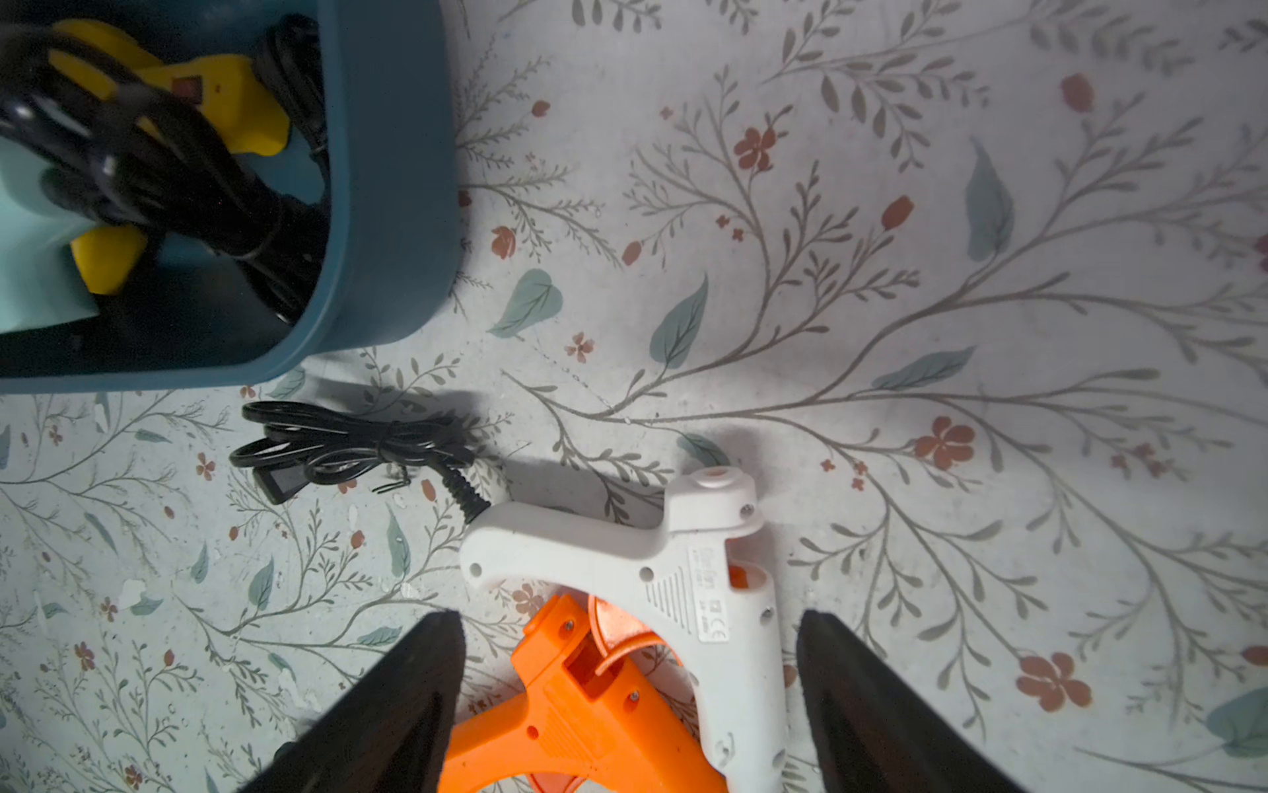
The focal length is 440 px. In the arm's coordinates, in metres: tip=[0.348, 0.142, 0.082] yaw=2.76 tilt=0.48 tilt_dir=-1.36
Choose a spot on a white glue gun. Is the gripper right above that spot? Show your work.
White glue gun: pixel (617, 548)
Where the gripper would land: (675, 543)
Offset right in the image ≈ -0.021 m
Offset up in the image ≈ -0.005 m
Image right, in the arm's axes = (cos(yaw), sin(yaw)) = (cos(2.76), sin(2.76)) = (-0.928, 0.372)
Image up, in the arm's axes = (-sin(yaw), cos(yaw)) = (-0.372, -0.928)
Move = offset right × image right + offset up × image up = -0.021 × (-0.928, 0.372) + (-0.005) × (-0.372, -0.928) = (0.021, -0.003) m
Goal = tip + move = (0.348, 0.142) + (0.021, -0.003) = (0.369, 0.139) m
Length of the move = √(0.021² + (-0.003)²) = 0.021 m
Lined up (within 0.02 m)? 0.021 ≥ 0.02, so no
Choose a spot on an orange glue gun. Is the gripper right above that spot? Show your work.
Orange glue gun: pixel (568, 692)
Where the gripper would land: (675, 543)
Offset right in the image ≈ -0.038 m
Offset up in the image ≈ -0.057 m
Image right, in the arm's axes = (cos(yaw), sin(yaw)) = (cos(2.76), sin(2.76)) = (-0.928, 0.372)
Image up, in the arm's axes = (-sin(yaw), cos(yaw)) = (-0.372, -0.928)
Move = offset right × image right + offset up × image up = -0.038 × (-0.928, 0.372) + (-0.057) × (-0.372, -0.928) = (0.056, 0.039) m
Goal = tip + move = (0.348, 0.142) + (0.056, 0.039) = (0.404, 0.181) m
Length of the move = √(0.056² + 0.039²) = 0.068 m
Lined up (within 0.02 m)? 0.068 ≥ 0.02, so no
